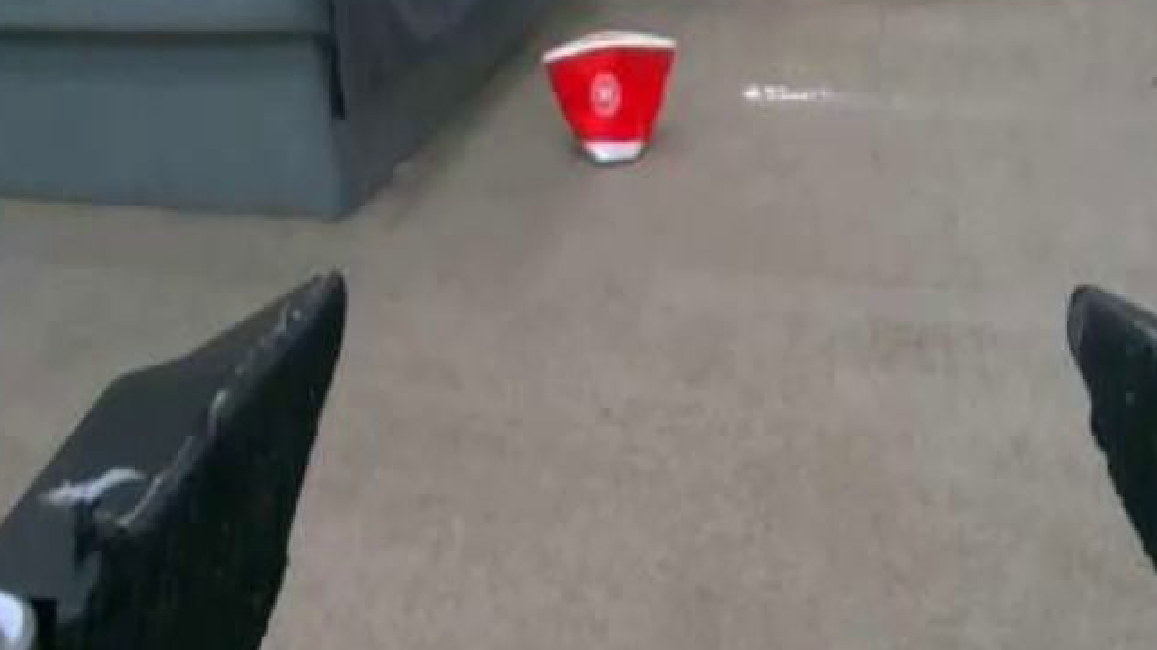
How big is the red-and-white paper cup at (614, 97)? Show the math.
Actual size: about 12.2 cm
Edges: (557, 97), (663, 97)
Size in pixels = 663 - 557 = 106 px
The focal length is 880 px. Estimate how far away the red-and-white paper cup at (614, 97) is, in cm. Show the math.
Distance = focal length * actual size / size in pixels = 880 * 12.2 / 106 = 101.3 cm
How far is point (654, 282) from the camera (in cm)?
80.4
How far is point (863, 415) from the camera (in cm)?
64.8
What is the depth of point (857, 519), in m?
0.567
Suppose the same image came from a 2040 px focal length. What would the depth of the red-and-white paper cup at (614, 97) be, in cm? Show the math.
Distance = focal length * actual size / size in pixels = 2040 * 12.2 / 106 = 234.8 cm
